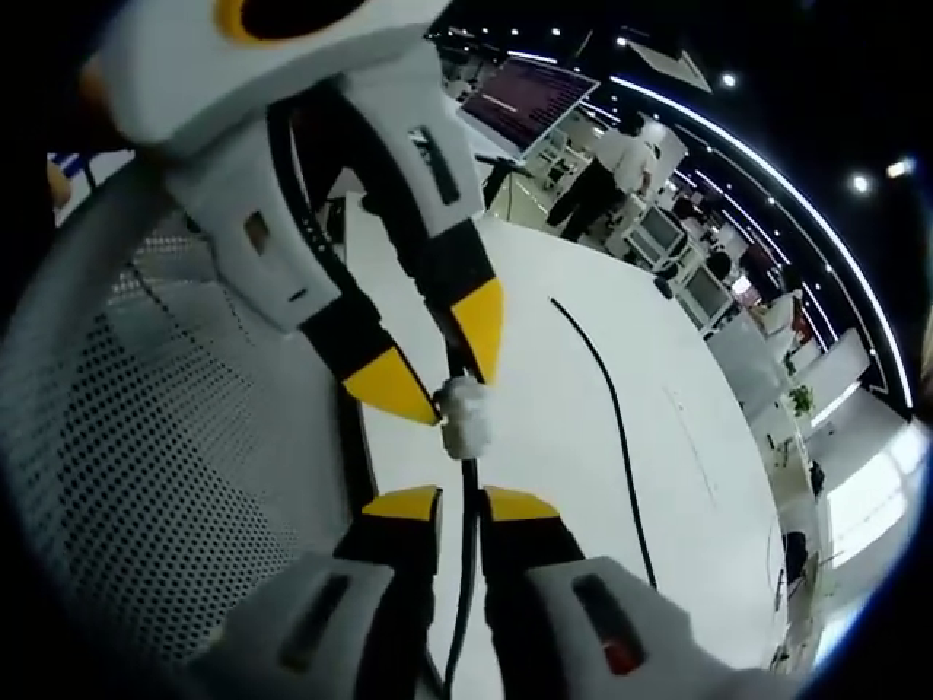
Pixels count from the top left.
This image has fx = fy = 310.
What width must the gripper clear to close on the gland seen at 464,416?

17 millimetres.

